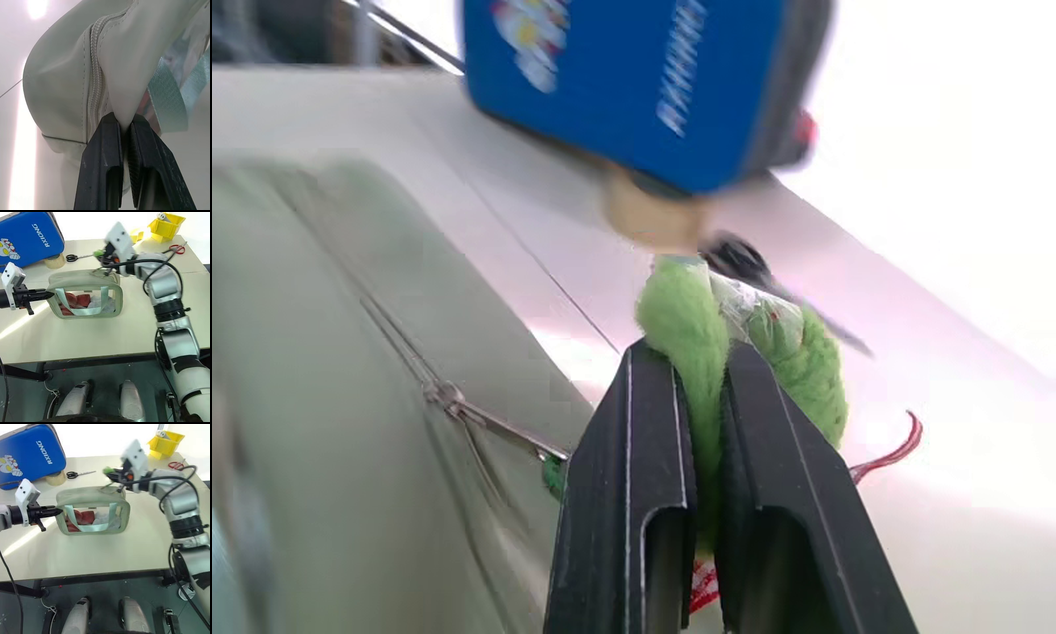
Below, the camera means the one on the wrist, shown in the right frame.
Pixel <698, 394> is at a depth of 7.1 centimeters.
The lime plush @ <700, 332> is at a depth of 7.5 centimeters.
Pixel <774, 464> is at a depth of 6.1 centimeters.
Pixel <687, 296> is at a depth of 7.9 centimeters.
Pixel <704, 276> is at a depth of 8.4 centimeters.
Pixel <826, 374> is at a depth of 11.0 centimeters.
